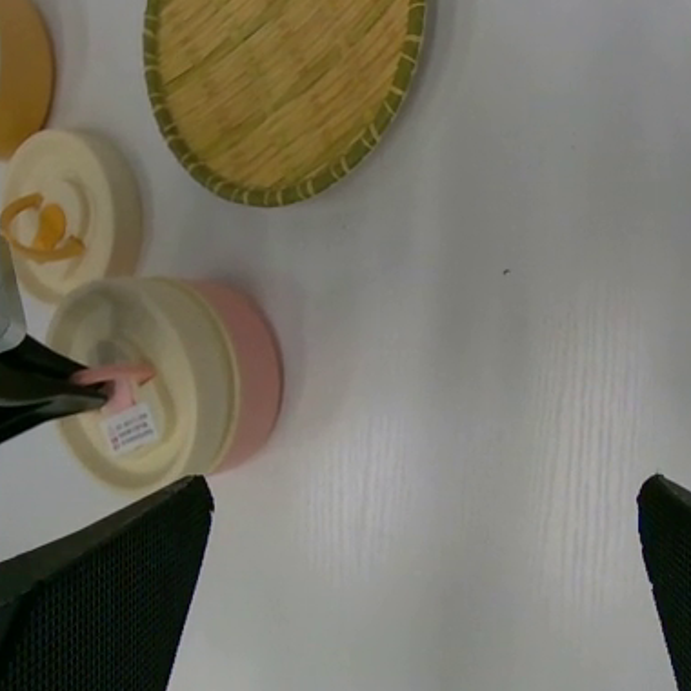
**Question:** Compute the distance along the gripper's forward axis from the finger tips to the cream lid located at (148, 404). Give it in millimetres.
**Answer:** 146 millimetres

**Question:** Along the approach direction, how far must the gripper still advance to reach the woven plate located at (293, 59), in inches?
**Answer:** 11.4 inches

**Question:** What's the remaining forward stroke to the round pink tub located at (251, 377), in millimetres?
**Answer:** 170 millimetres

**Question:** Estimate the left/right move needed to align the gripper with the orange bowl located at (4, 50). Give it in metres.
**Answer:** left 0.260 metres

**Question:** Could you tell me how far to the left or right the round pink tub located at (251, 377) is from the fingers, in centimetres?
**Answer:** left 9.5 centimetres

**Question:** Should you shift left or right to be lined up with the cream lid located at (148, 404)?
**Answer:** left

